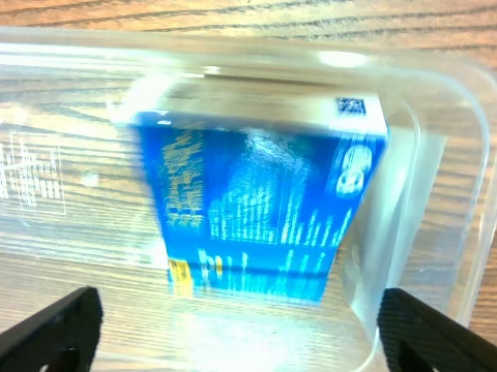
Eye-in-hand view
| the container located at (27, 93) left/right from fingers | 0.12 m left. |
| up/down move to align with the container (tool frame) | 0.04 m up. |
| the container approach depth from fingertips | 0.12 m. |
